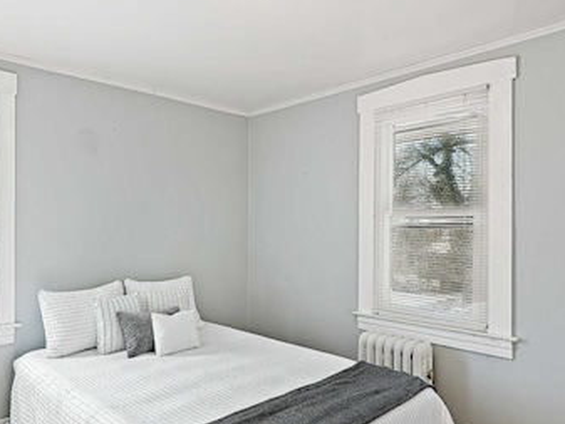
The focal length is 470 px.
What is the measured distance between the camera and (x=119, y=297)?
299 centimetres

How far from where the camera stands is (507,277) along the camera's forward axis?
3.00 metres

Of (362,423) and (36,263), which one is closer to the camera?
(362,423)

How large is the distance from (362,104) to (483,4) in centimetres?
115

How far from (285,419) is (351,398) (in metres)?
0.40

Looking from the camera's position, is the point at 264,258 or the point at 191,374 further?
the point at 264,258

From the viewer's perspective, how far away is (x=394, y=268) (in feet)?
11.4

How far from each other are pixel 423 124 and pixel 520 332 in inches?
56.5

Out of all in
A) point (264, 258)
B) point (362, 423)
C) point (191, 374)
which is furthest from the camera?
point (264, 258)

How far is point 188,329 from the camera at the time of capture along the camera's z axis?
2932mm

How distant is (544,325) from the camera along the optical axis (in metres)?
2.89

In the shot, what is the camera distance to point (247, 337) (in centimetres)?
321

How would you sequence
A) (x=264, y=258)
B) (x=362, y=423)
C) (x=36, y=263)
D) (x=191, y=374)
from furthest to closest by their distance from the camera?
(x=264, y=258)
(x=36, y=263)
(x=191, y=374)
(x=362, y=423)

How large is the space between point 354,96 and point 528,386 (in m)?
2.23

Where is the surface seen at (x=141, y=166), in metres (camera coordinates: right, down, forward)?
(-1.13, -0.35, 3.57)

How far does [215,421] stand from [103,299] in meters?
1.40

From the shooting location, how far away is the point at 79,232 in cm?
315

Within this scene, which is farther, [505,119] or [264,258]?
[264,258]

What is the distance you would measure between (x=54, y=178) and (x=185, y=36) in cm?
130

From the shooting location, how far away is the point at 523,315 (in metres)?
2.95

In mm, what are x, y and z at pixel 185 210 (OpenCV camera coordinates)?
(-848, -8, 3889)

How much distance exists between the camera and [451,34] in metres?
2.95

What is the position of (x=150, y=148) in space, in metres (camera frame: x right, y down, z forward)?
(-1.08, -0.50, 3.64)
